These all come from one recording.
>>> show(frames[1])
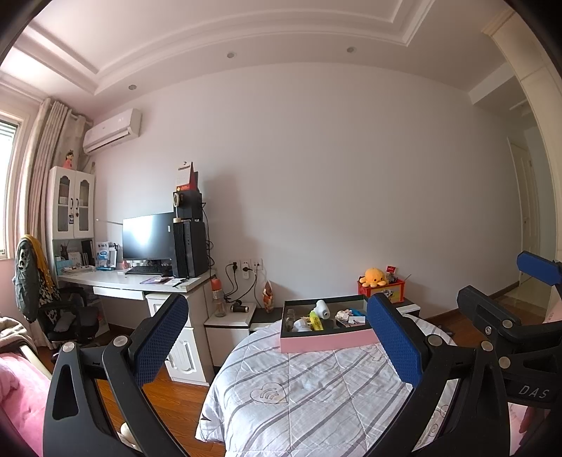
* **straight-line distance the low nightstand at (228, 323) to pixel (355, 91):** 2.15 metres
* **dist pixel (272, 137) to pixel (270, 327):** 1.44 metres
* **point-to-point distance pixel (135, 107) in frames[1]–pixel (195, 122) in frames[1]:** 0.90 metres
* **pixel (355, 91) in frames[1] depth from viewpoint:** 1.59 metres
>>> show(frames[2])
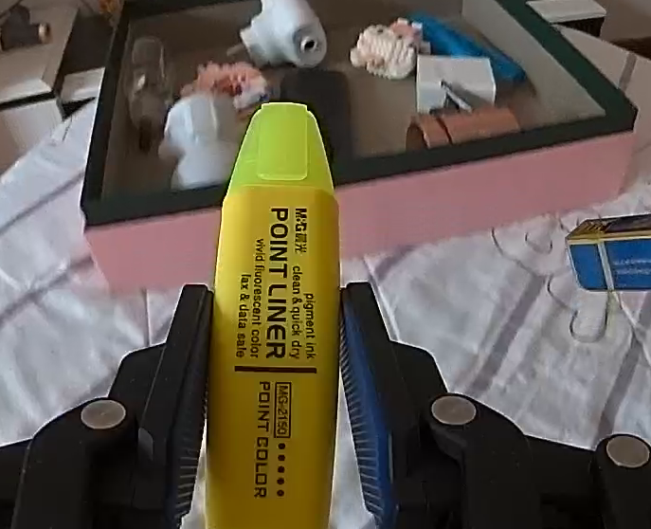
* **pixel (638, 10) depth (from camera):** 1.56 metres
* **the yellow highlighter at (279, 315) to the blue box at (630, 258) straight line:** 0.11 metres
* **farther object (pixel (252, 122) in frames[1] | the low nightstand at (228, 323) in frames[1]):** pixel (252, 122) in frames[1]
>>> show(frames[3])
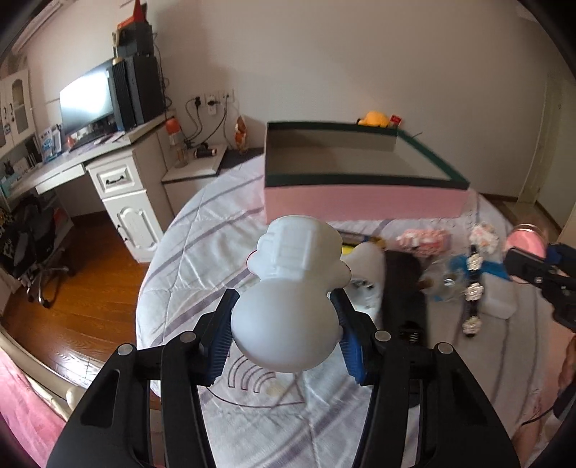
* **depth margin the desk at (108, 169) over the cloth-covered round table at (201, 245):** 0.49 metres
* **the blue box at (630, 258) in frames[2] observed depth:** 0.16 metres
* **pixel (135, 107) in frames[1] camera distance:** 1.70 metres
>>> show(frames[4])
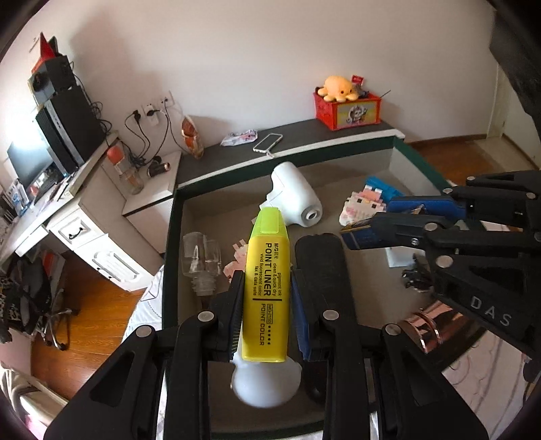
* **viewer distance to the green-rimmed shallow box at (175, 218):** 0.19 metres
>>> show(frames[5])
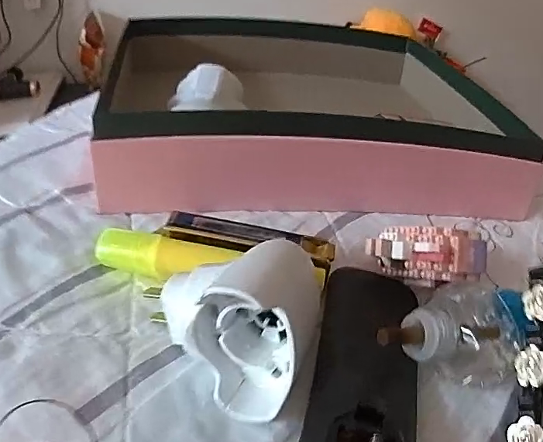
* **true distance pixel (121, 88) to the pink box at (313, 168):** 0.15 metres
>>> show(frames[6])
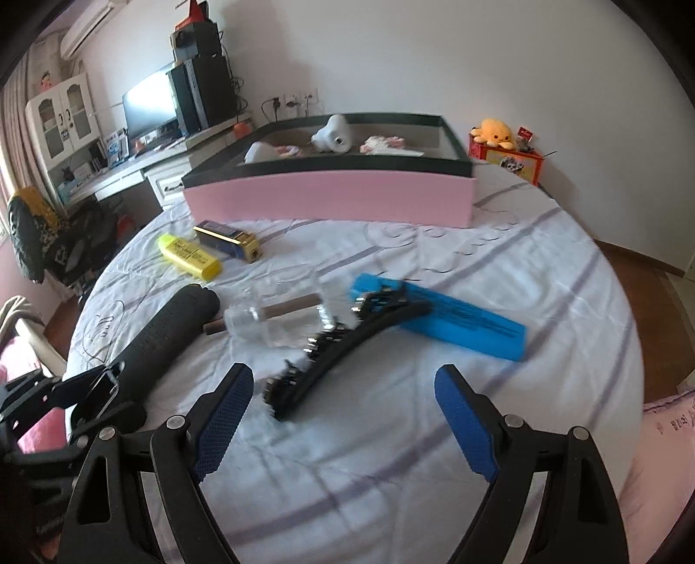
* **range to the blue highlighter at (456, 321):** 0.12 metres
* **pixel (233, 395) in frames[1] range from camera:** 0.31 metres
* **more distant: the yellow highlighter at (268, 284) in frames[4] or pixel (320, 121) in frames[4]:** pixel (320, 121) in frames[4]
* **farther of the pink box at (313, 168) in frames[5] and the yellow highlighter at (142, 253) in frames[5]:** the pink box
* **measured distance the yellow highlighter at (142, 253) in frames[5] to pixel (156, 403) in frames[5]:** 0.07 metres
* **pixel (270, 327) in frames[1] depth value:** 0.61 metres
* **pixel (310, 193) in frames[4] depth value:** 0.19 metres
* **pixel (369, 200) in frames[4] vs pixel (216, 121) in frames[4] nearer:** pixel (369, 200) in frames[4]
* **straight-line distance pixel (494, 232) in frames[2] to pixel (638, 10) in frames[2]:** 1.74 metres
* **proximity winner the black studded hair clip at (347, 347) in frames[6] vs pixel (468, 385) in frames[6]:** pixel (468, 385) in frames[6]
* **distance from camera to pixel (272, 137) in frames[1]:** 1.62 metres
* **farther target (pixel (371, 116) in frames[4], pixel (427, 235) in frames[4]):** pixel (371, 116) in frames[4]
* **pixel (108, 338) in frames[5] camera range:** 0.18 metres
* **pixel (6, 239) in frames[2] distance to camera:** 0.30 metres
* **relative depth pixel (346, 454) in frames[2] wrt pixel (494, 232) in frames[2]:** -0.07 metres
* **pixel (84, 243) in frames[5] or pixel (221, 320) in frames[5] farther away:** pixel (84, 243) in frames[5]
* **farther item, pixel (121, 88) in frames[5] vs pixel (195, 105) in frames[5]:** pixel (121, 88) in frames[5]
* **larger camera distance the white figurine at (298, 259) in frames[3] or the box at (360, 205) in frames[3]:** the box
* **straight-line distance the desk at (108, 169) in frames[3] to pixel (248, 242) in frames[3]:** 0.92 metres
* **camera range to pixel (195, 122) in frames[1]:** 1.66 metres
